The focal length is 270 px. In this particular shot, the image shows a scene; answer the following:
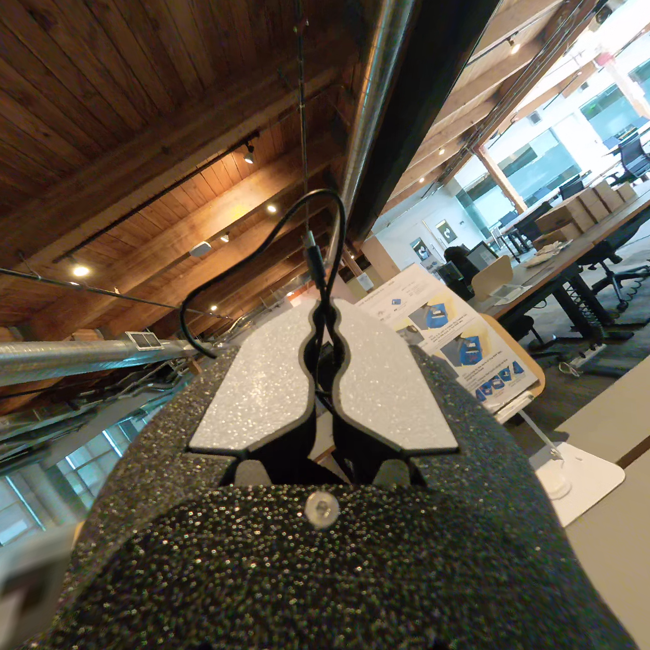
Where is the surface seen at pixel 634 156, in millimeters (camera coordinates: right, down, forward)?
(5107, -2773, 4499)

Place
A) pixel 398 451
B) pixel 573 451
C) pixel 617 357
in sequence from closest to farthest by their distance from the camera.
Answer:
pixel 398 451 < pixel 573 451 < pixel 617 357

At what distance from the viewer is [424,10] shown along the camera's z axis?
6.650 ft

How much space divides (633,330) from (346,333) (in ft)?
9.899

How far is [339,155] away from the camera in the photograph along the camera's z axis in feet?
11.737

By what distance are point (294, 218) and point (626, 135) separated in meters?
6.238

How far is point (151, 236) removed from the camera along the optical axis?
3283 millimetres

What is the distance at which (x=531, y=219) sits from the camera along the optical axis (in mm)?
2772

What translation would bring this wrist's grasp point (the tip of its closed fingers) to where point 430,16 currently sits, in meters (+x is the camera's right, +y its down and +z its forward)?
(0.782, -2.277, 1.877)

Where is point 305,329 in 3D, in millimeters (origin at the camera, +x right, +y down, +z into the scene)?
(-7, 2, 105)

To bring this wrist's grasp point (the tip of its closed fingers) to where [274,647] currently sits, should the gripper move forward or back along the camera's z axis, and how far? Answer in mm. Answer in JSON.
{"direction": "back", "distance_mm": 108}

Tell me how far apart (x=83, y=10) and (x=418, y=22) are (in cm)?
222.4

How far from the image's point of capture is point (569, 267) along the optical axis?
1923 millimetres

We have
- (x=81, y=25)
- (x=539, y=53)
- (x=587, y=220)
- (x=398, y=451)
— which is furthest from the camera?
(x=539, y=53)

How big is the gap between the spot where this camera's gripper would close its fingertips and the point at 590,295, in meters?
2.999

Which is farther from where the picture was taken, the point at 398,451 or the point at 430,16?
the point at 430,16

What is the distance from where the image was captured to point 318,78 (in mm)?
2268

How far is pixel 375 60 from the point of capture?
198.5cm

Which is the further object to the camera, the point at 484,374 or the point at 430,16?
the point at 430,16

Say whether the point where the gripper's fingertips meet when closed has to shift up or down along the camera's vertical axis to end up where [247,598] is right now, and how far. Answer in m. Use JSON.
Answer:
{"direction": "down", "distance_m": 0.050}

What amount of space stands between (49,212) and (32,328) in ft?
6.436

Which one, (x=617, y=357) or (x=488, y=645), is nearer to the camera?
(x=488, y=645)

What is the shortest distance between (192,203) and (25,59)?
1769mm

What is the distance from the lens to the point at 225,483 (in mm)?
58

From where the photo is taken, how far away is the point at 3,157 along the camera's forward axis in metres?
1.760

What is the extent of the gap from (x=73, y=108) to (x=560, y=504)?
3.003 metres

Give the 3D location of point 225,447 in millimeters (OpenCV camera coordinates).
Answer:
(-23, 29, 64)
